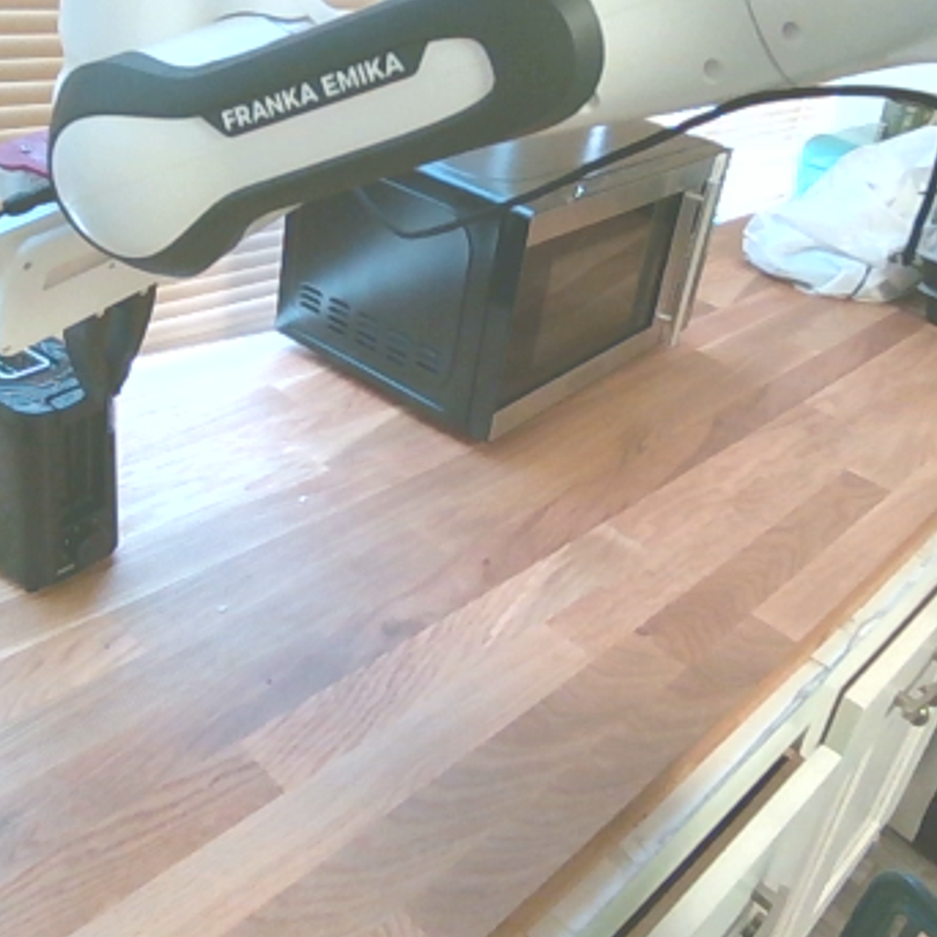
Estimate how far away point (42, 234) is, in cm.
57.9
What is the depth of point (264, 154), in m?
0.430
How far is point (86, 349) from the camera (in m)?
0.689
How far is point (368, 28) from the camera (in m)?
0.396
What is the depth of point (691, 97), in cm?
40.8
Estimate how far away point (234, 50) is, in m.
0.486
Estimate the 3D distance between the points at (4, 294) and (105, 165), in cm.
16.6
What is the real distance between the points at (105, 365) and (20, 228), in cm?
15.3
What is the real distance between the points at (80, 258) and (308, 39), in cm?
26.8
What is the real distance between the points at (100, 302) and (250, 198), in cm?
24.8
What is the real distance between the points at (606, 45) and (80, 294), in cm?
37.2
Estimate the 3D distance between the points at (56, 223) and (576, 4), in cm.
33.7
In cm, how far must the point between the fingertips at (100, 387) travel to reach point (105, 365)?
3.9
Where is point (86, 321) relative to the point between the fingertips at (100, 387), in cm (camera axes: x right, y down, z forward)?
1.7, -4.3, -7.8
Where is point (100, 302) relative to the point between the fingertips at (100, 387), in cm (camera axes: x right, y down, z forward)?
3.0, -5.5, -9.2
